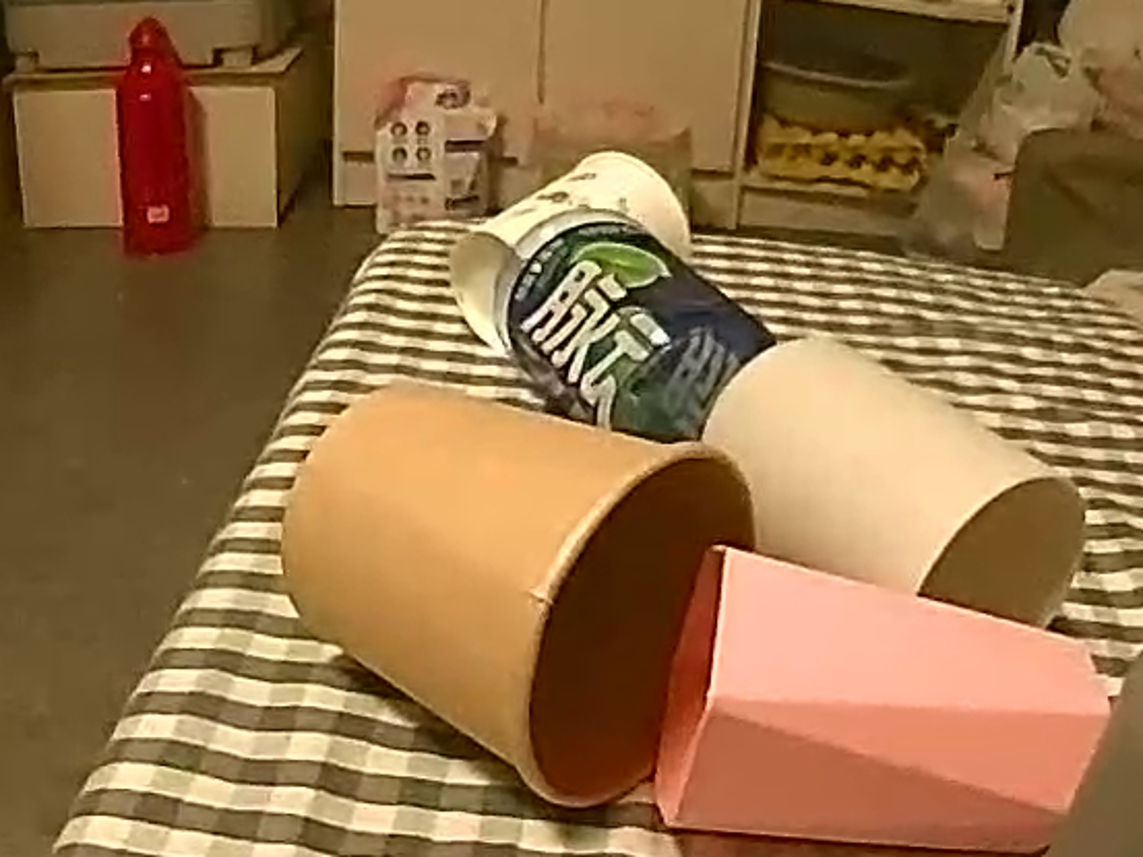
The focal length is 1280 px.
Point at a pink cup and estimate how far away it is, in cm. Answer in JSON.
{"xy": [867, 713], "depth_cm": 25.6}
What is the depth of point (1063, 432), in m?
0.48
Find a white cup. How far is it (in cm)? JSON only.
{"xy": [900, 478], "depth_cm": 31.8}
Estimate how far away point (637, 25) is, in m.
2.00
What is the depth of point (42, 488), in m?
1.39
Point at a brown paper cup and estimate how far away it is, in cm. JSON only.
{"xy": [505, 579], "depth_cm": 26.2}
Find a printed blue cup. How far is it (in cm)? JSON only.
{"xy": [606, 319], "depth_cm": 40.4}
